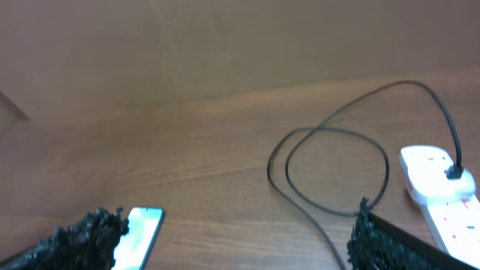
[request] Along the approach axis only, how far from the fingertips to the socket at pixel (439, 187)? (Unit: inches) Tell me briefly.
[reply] 7.4 inches forward.
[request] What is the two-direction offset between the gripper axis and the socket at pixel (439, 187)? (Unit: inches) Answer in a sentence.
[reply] It's 10.3 inches right and 4.8 inches down in the gripper's frame.
